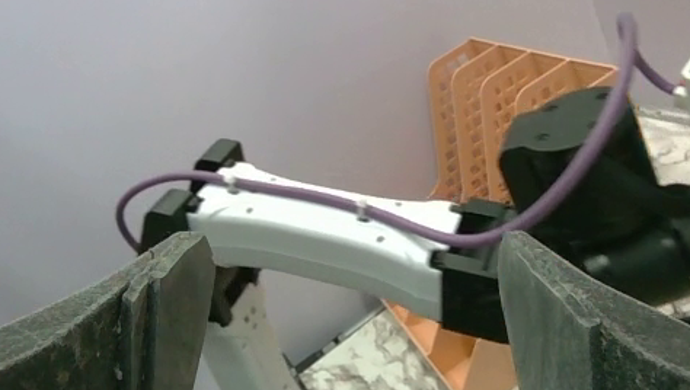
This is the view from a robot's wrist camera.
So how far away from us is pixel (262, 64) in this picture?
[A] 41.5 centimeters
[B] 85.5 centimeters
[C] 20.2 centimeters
B
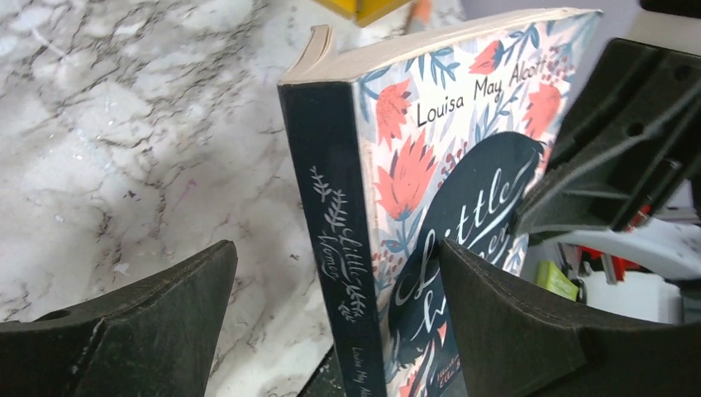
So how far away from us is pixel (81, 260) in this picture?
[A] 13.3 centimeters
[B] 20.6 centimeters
B
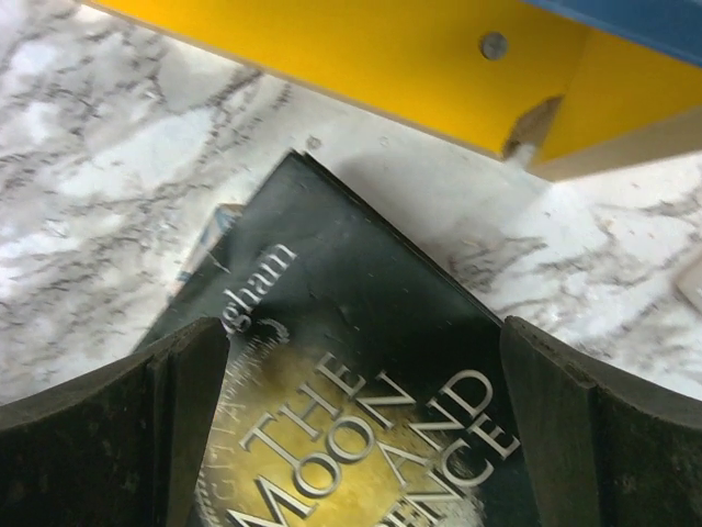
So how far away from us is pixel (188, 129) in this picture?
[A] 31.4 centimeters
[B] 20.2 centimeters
B
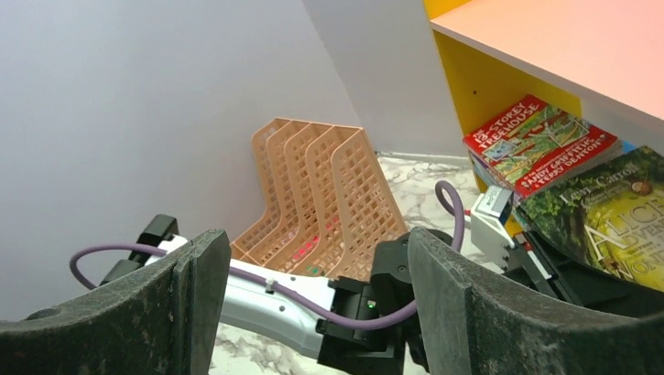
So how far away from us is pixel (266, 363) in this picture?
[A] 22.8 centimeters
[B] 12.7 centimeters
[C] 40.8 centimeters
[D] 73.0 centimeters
D
